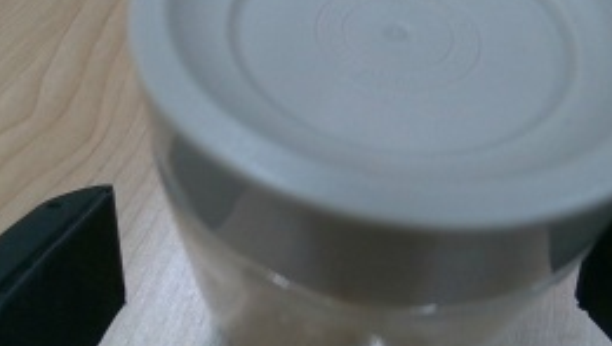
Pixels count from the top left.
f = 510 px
### Need depth of the point at x=610, y=309 from the camera. (Unit: cm)
8.4

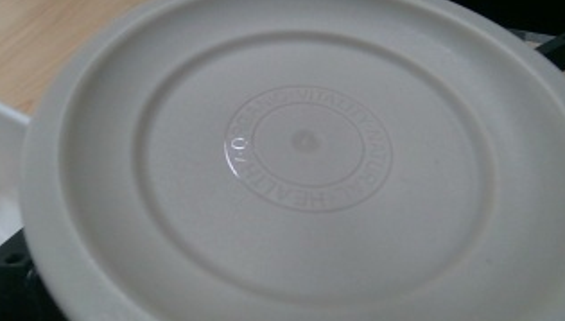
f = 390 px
### Need depth of the point at x=13, y=0 from the camera. (Unit: cm)
36.5

